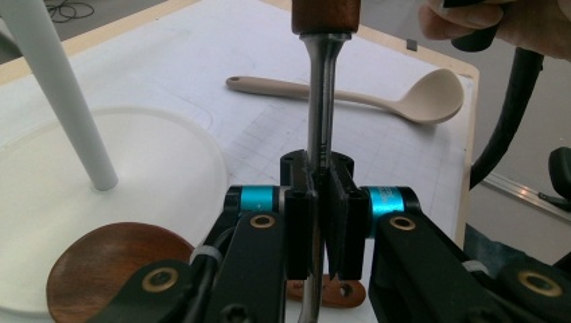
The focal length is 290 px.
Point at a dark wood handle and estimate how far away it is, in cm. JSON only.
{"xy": [319, 16], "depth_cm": 8.5}
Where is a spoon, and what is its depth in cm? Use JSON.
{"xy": [431, 102], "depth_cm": 37.9}
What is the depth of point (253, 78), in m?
0.38
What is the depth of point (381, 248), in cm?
6.9
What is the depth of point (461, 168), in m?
0.34
